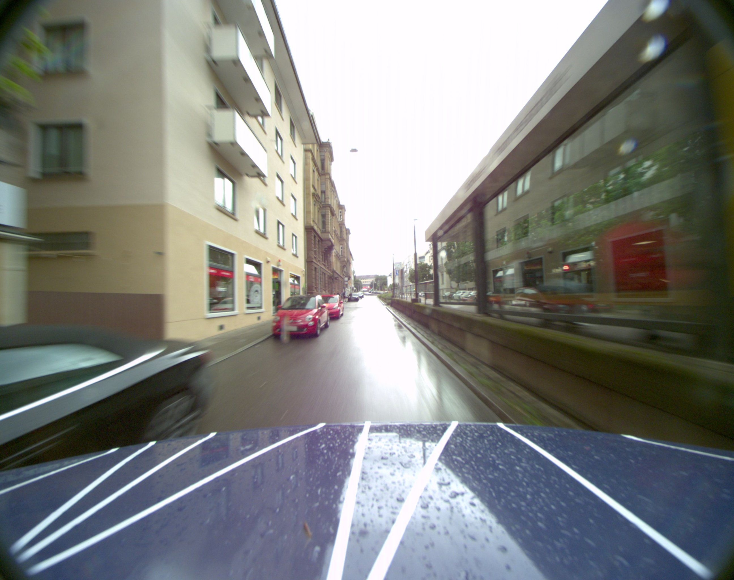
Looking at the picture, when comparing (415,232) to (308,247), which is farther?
(308,247)

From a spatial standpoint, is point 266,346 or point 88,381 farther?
point 266,346

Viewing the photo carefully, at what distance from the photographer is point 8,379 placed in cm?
147

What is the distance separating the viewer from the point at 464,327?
218 inches

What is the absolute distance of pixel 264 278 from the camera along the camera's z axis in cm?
1366

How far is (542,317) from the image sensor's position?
11.7ft

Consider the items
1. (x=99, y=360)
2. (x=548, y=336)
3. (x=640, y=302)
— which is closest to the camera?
(x=99, y=360)

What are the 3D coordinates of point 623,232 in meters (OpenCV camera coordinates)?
(2.22, -0.53, 2.24)

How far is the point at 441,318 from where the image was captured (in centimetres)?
737

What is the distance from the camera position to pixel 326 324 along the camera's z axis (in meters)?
10.9

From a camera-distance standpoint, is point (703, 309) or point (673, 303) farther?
point (673, 303)

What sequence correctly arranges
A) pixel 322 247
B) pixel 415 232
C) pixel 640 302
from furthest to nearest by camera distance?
pixel 322 247 → pixel 415 232 → pixel 640 302

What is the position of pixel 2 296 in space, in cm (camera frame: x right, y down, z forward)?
(-549, 5, 387)

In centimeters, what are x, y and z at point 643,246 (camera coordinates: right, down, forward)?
(234, -40, 220)

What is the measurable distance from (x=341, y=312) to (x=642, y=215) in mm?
14695

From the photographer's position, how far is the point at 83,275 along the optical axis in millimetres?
6952

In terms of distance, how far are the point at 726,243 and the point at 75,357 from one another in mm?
4368

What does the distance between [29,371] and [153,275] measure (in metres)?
6.58

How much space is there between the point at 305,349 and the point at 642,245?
7.44 meters

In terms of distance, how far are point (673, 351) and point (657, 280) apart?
605mm

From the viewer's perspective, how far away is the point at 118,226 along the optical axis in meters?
6.96

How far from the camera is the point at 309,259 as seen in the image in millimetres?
25272

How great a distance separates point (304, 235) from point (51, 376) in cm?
2486
